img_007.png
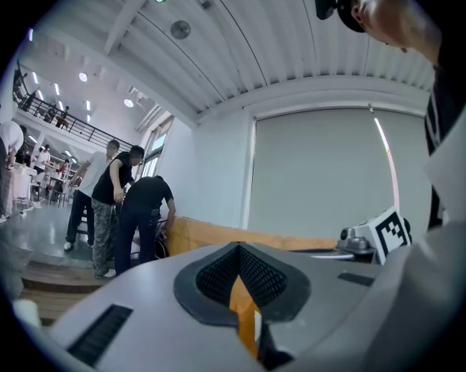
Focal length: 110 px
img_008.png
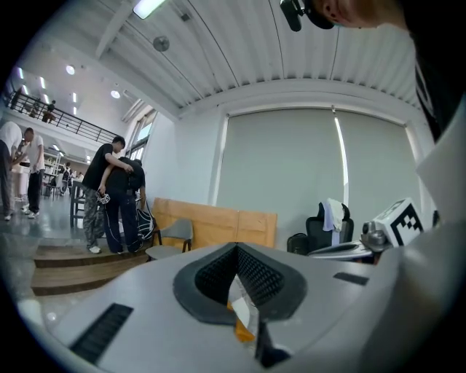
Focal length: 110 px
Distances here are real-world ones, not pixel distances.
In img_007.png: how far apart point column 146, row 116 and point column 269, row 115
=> About 5.94m.
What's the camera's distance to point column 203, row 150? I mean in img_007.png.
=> About 1.73m.
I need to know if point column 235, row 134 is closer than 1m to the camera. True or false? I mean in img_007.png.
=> False.
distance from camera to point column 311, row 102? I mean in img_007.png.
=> About 1.09m.
